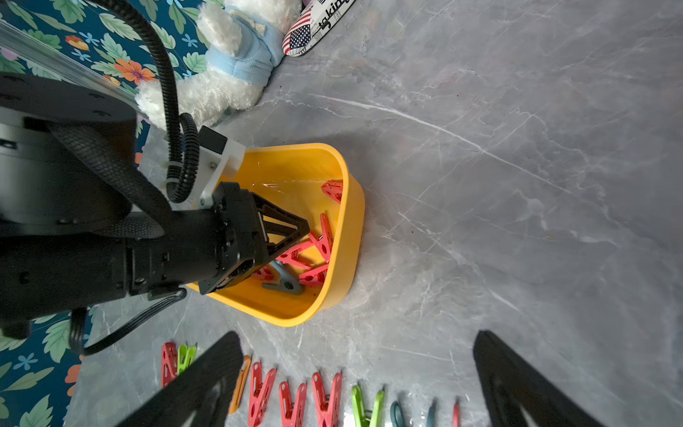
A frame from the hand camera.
[INFO] jaw tips to the white teddy bear forward along the gripper's axis: 34.5 cm
[INFO] required vertical TCP shift to the red clothespin located at (261, 389), wrist frame: 19.5 cm down
[INFO] end effector to the end clothespin located at (326, 402) axial: 6.8 cm
